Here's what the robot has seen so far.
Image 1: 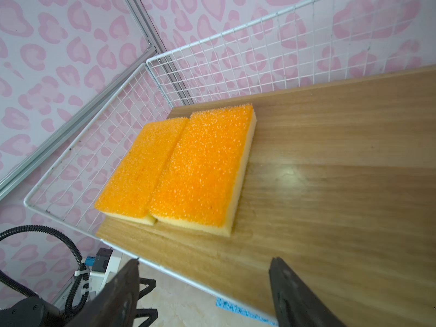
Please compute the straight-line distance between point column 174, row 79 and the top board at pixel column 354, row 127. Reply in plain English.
That's roughly 70.8 cm.
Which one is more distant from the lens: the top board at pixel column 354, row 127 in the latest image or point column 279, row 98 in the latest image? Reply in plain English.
Point column 279, row 98 in the latest image, I'd say.
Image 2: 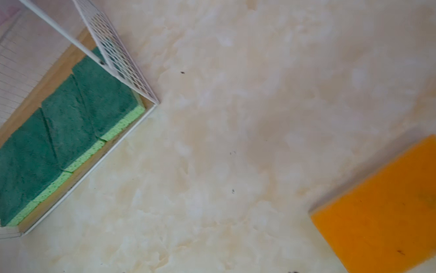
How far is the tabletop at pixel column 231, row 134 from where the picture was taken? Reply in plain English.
It's 26.1 cm away.
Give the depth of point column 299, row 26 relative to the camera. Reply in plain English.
I'd estimate 26.7 cm.
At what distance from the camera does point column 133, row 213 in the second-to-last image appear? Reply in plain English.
15.4 cm from the camera.
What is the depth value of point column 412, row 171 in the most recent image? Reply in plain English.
About 18.8 cm.
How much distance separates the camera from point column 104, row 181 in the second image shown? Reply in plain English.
About 30.0 cm from the camera.
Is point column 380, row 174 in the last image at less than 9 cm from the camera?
no
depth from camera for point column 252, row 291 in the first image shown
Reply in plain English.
The depth is 10.8 cm.
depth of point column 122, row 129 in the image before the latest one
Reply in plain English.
Roughly 66.8 cm.
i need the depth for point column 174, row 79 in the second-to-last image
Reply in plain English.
Close to 72.9 cm.
